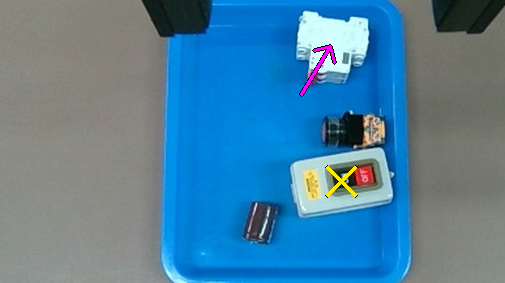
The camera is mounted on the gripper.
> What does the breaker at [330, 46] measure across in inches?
approx. 3.1 inches
